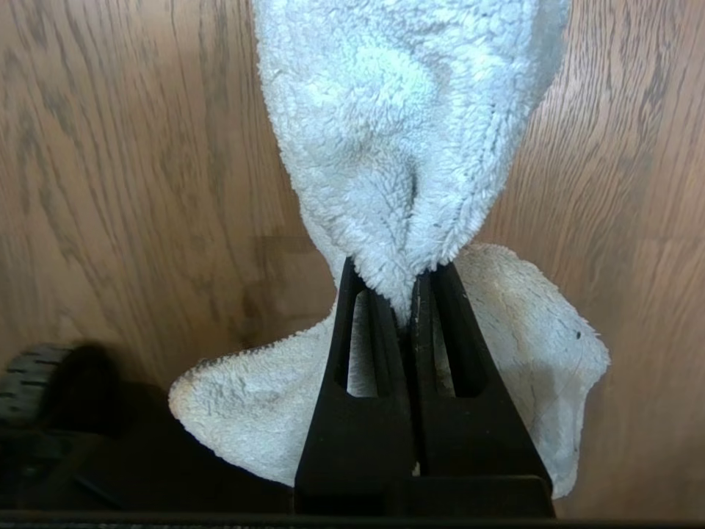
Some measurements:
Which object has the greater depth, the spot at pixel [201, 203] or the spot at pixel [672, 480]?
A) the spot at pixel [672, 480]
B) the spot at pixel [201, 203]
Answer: A)
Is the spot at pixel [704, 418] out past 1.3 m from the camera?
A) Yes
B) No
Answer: B)
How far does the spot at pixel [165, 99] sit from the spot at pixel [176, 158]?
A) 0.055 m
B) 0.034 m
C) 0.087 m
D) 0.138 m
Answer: A)
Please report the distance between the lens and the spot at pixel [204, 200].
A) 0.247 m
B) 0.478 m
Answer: B)
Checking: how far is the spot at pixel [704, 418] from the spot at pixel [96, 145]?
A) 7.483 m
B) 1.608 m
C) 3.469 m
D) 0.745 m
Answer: D)
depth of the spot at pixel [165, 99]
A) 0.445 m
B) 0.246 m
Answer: A)
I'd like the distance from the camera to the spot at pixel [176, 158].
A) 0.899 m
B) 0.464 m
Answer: B)
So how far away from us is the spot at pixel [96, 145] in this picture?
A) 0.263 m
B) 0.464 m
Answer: B)
